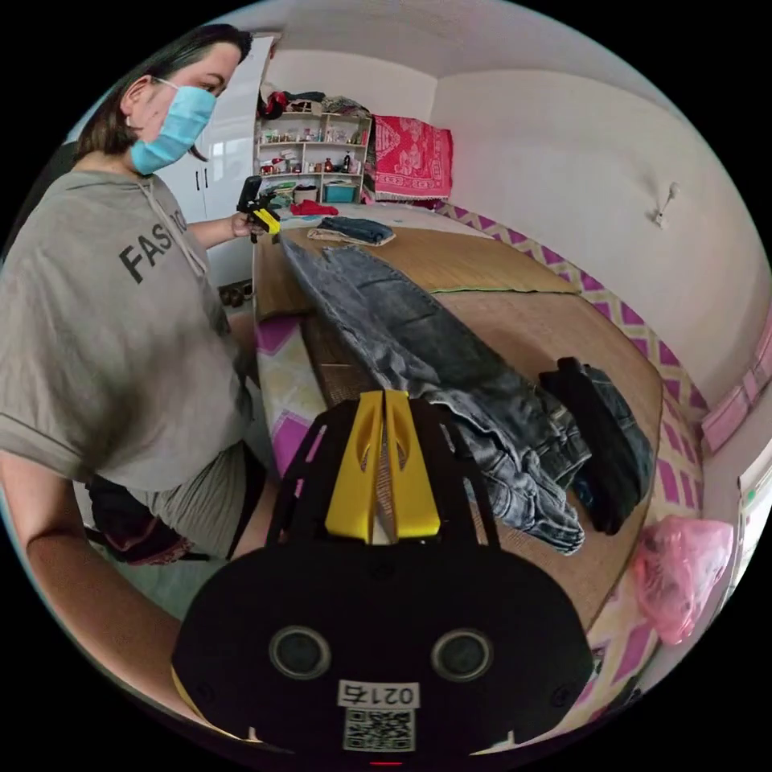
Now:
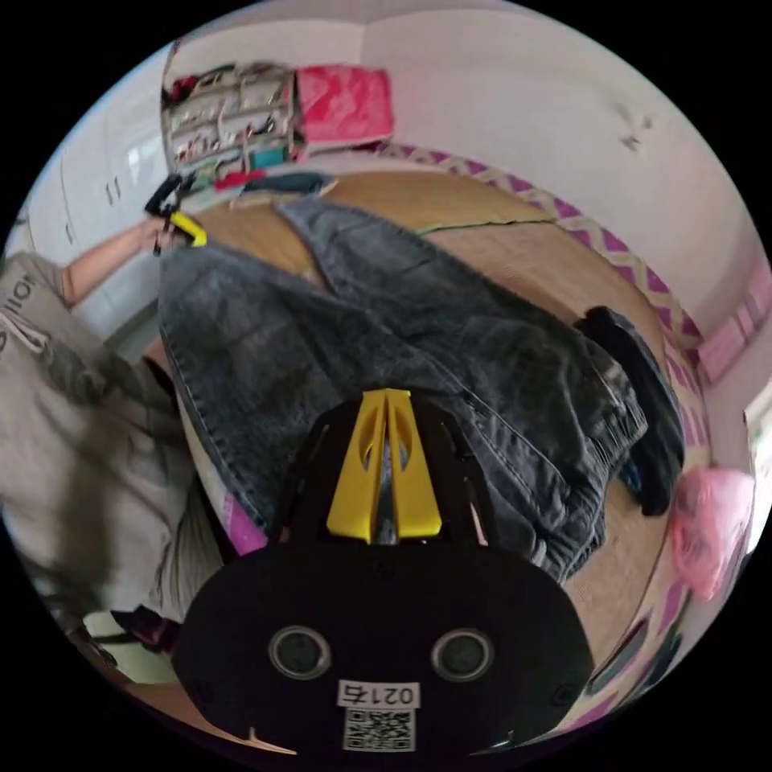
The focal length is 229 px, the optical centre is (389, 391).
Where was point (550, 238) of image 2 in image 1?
[567, 307]
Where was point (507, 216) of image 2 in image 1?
[531, 285]
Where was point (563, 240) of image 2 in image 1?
[580, 310]
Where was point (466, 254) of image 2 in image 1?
[470, 311]
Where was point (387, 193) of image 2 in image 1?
[427, 252]
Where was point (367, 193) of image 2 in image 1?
[411, 250]
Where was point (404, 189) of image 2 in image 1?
[444, 250]
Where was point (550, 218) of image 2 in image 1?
[574, 290]
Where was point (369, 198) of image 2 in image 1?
[412, 254]
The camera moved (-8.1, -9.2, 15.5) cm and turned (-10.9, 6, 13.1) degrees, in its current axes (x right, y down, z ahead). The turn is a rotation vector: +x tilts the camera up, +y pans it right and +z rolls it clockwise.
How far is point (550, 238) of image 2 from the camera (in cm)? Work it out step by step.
Same point in image 1: (567, 307)
Lens distortion: too large to triangulate
Estimated depth ≈ 78.1 cm
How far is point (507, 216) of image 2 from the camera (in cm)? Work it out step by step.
Same point in image 1: (531, 285)
Lens distortion: too large to triangulate
Estimated depth ≈ 80.3 cm
